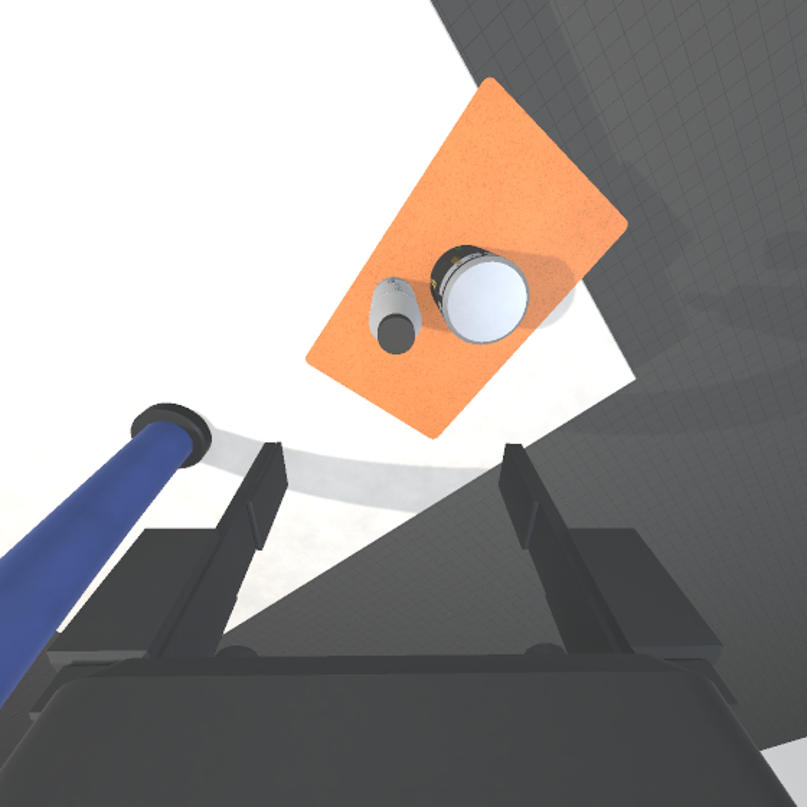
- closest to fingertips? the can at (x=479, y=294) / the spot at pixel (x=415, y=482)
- The can at (x=479, y=294)
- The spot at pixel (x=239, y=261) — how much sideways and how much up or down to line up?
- 0.163 m left; 0.019 m up
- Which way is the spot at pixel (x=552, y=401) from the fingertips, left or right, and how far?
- 0.204 m right
